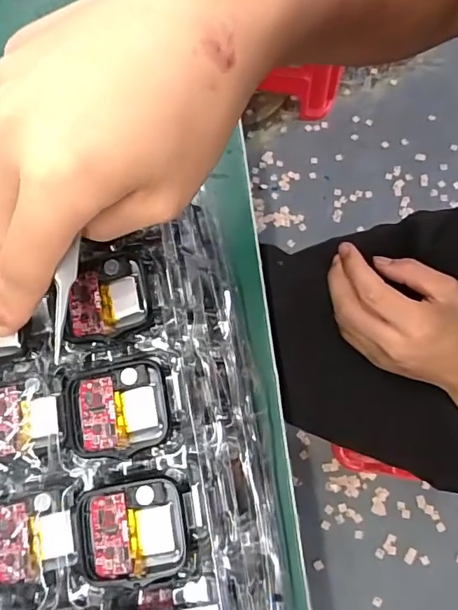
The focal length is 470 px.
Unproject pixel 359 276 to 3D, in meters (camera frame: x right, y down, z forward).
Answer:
(0.092, -0.020, 0.332)

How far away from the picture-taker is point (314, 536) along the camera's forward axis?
911mm

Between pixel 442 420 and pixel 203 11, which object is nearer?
pixel 203 11

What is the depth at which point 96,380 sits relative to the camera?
208 millimetres

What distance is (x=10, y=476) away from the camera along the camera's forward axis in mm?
202

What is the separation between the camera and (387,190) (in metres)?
1.11

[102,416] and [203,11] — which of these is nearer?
[203,11]

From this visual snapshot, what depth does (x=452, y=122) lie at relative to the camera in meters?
1.15

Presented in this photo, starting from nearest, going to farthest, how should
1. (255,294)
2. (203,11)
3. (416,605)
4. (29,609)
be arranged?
(203,11)
(29,609)
(255,294)
(416,605)

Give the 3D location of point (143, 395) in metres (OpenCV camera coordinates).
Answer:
(-0.038, 0.040, 0.206)

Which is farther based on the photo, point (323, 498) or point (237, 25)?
point (323, 498)

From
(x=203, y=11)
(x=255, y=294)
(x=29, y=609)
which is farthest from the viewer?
(x=255, y=294)

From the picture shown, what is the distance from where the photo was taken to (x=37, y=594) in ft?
0.63

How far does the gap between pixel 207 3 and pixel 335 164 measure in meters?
1.03

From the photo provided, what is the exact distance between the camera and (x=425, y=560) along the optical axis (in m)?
0.89

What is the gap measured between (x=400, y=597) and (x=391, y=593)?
15 millimetres

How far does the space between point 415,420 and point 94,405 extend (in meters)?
0.28

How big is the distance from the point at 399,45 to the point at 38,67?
23.3 centimetres

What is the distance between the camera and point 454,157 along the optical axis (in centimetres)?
113.1

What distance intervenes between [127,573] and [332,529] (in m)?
0.83

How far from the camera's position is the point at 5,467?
0.666 feet

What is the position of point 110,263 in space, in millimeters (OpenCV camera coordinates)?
(-54, -19, 215)

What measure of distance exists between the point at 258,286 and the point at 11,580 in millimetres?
215
